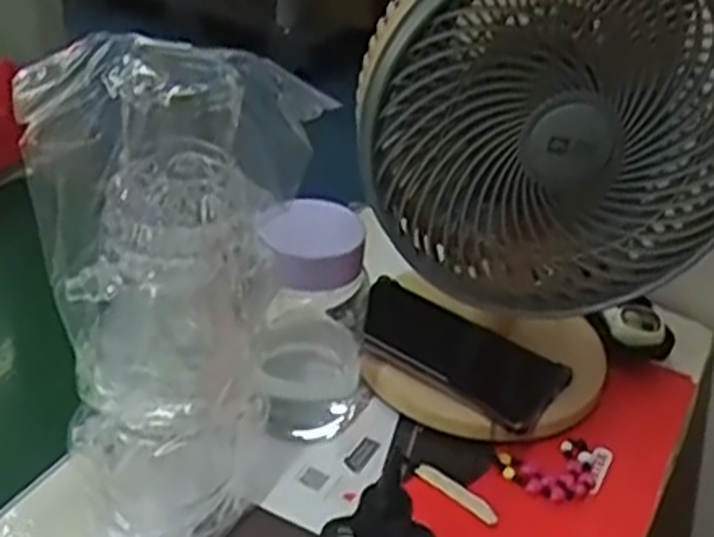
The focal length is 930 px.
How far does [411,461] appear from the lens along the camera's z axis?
1.983 feet

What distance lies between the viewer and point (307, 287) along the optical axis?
0.542m

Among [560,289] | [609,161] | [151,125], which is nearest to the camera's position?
[151,125]

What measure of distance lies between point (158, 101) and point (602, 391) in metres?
0.410

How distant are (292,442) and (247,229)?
7.66 inches

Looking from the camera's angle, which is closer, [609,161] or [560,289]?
[609,161]

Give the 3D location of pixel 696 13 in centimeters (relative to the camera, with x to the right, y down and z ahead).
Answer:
(17.4, -13.0, 47.2)

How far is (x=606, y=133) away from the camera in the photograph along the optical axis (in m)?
0.485

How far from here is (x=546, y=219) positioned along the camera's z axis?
527 mm

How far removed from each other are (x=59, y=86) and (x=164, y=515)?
0.250m

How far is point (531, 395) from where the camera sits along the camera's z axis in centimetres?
68.1

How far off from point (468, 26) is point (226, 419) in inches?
10.47

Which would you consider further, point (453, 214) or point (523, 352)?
point (523, 352)

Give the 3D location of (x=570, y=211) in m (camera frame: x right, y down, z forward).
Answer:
(0.120, -0.032, 0.520)

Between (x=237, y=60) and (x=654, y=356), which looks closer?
(x=237, y=60)

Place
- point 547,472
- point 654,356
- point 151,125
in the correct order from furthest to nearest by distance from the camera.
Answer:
point 654,356 > point 547,472 > point 151,125

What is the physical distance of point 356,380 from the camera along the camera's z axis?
64.2cm

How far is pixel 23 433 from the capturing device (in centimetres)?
87.5

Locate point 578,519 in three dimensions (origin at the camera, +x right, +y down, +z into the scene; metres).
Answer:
(0.142, 0.162, 0.592)

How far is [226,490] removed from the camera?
1.799ft

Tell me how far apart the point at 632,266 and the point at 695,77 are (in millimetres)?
111

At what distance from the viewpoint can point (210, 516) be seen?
524mm

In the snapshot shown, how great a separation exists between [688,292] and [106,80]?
0.523 metres
